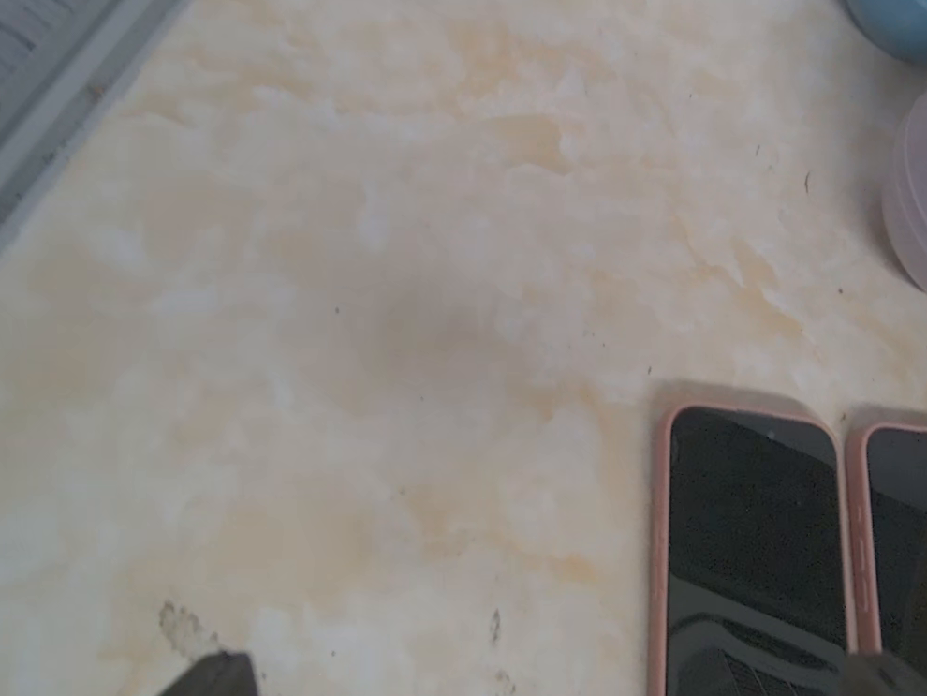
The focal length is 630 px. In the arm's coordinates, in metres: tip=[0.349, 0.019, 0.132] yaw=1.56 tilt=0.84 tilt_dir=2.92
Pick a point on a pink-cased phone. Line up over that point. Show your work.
Pink-cased phone: pixel (746, 405)
Going straight down, the gripper lands at: (438, 605)
Offset right in the picture ≈ 0.119 m
Offset up in the picture ≈ 0.067 m
Picture right, in the arm's axes = (cos(yaw), sin(yaw)) = (cos(1.56), sin(1.56)) = (0.011, 1.000)
Picture up, in the arm's axes = (-sin(yaw), cos(yaw)) = (-1.000, 0.011)
Move = offset right × picture right + offset up × picture up = 0.119 × (0.011, 1.000) + 0.067 × (-1.000, 0.011) = (-0.066, 0.120) m
Target = tip + move = (0.349, 0.019) + (-0.066, 0.120) = (0.283, 0.139) m
Distance to move = √((-0.066)² + 0.120²) = 0.137 m
Lined up to begin with (within 0.02 m)? 0.137 ≥ 0.02, so no
